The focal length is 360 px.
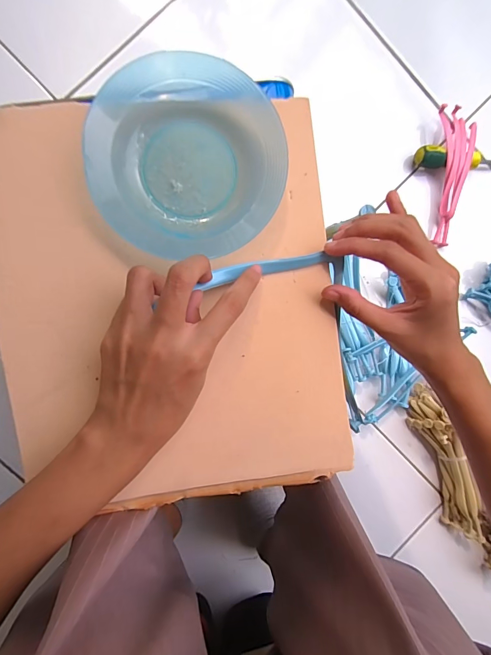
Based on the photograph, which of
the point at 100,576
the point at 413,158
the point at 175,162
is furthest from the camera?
the point at 413,158

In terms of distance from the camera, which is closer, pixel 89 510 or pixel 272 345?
pixel 89 510

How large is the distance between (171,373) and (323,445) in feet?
0.430

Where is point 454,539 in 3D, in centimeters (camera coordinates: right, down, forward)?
(31.5, 31.9, 53.7)

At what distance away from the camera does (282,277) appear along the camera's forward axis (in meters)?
0.264

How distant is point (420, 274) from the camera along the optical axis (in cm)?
22.9

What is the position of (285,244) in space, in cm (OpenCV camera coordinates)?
(3.0, -6.1, 26.3)

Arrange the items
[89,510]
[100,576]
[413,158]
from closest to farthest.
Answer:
[100,576] → [89,510] → [413,158]

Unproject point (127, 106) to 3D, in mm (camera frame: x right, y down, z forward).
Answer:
(-77, -144, 232)

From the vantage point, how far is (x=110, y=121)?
9.04 inches

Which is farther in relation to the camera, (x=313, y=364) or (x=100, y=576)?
(x=313, y=364)

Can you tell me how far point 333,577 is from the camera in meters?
0.239

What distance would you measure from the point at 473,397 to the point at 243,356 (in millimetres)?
169

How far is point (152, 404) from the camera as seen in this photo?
0.217 m

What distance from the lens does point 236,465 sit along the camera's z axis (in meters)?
0.264

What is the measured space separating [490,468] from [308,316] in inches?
6.78

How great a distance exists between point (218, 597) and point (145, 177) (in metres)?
0.561

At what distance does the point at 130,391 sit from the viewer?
217mm

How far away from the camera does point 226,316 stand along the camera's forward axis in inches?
8.74

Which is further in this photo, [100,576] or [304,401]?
[304,401]

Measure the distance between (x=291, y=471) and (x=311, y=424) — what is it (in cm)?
3.8

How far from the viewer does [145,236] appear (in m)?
0.235

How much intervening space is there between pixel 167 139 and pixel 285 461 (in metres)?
0.246
